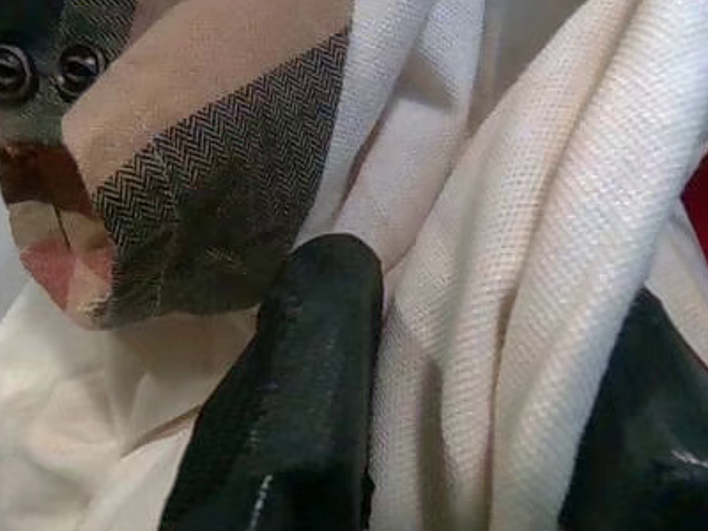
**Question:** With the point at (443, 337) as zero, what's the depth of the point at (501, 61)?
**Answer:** The distance from the camera to the point at (501, 61) minus the distance to the point at (443, 337) comes out to 0.044 m.

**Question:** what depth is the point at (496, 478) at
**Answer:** The point at (496, 478) has a depth from the camera of 0.064 m.

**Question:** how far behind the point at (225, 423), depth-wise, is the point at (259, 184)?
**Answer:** The difference in camera distance, the point at (259, 184) minus the point at (225, 423), is 0.029 m.

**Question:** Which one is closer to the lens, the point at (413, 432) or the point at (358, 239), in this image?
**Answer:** Measured from the camera, the closer of the point at (413, 432) and the point at (358, 239) is the point at (413, 432).

